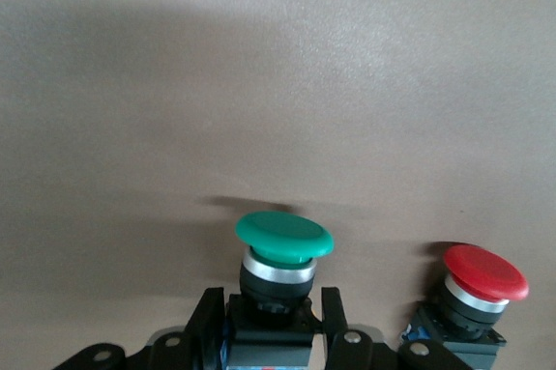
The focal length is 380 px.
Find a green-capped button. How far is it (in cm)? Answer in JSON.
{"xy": [281, 237], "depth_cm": 13.1}
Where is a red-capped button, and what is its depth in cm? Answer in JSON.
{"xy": [485, 275], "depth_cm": 16.8}
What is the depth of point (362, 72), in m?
0.155
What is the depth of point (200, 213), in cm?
16.4
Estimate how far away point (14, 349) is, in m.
0.171
